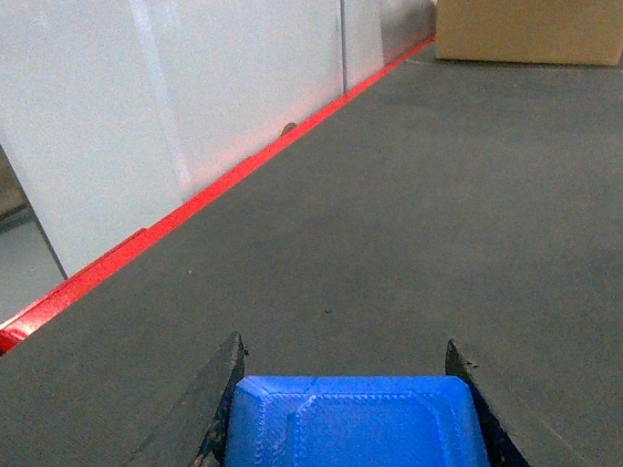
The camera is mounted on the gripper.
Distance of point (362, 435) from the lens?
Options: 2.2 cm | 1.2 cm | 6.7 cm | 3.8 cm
6.7 cm
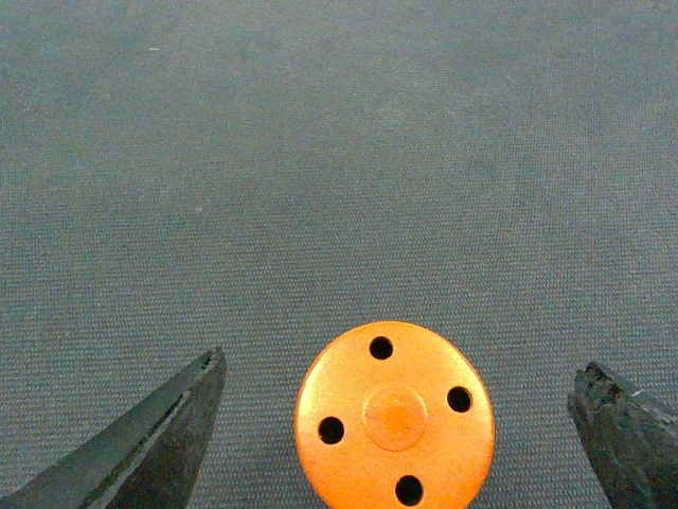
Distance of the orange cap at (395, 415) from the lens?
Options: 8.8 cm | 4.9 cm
8.8 cm
